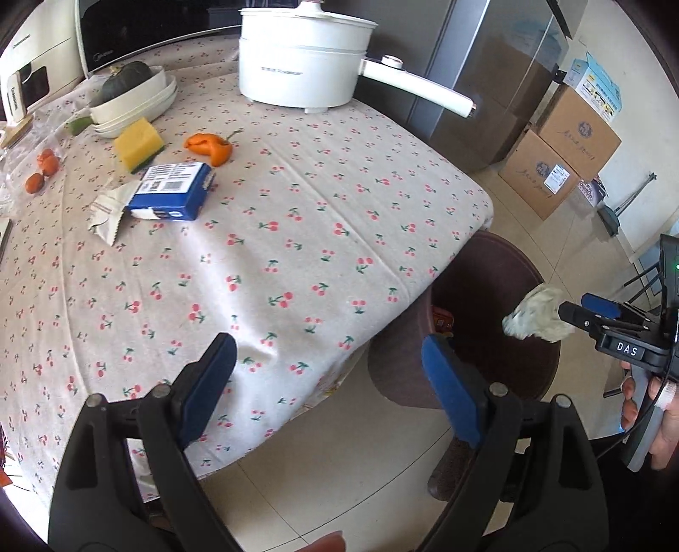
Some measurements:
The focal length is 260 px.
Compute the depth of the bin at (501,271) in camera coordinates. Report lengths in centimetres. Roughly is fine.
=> 36 cm
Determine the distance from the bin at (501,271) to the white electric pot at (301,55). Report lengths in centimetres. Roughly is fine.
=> 46 cm
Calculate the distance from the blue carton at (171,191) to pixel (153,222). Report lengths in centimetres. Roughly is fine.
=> 5 cm
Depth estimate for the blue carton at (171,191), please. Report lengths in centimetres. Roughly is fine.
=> 21 cm
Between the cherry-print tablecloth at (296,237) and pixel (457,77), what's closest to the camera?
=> The cherry-print tablecloth at (296,237)
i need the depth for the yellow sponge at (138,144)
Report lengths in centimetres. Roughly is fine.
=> 24 cm
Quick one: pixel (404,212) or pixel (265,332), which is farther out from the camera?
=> Pixel (404,212)
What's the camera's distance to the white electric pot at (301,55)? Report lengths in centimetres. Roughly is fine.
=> 28 cm
